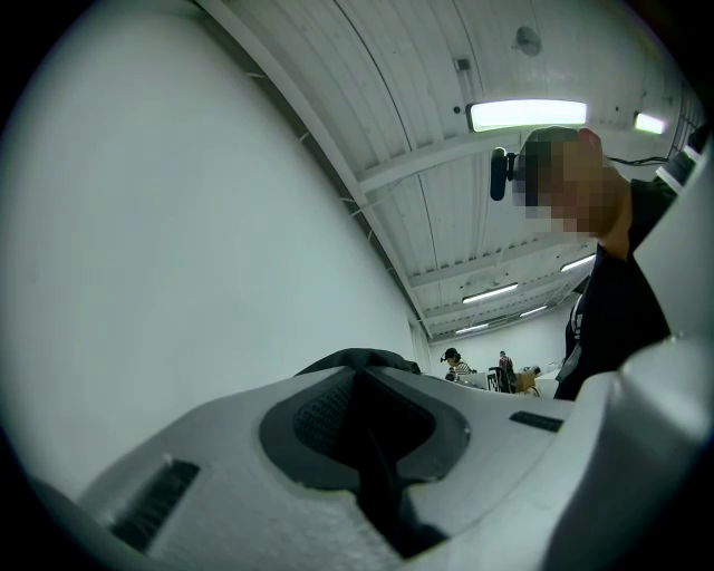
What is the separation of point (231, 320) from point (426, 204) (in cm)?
193.0

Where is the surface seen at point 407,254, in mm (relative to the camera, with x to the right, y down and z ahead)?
(710, -455, 2353)

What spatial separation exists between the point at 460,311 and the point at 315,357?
15.446 feet

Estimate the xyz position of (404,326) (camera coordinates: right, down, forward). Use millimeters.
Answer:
(717, 627, 2543)

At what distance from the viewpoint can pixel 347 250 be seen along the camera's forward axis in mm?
1251

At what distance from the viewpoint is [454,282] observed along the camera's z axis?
10.134 ft

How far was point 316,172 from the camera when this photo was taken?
1.095 meters

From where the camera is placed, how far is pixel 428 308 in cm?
414.9

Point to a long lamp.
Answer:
[527, 115]

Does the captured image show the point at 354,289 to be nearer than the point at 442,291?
Yes

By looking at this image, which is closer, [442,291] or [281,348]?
[281,348]

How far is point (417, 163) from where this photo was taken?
43.08 inches

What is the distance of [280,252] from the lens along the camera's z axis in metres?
0.609

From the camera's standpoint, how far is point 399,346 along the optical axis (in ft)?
6.333

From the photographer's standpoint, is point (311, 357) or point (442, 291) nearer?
point (311, 357)

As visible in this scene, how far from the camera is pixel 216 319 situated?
1.093 ft

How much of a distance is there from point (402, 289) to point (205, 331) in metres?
3.025

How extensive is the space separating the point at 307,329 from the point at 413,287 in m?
2.431
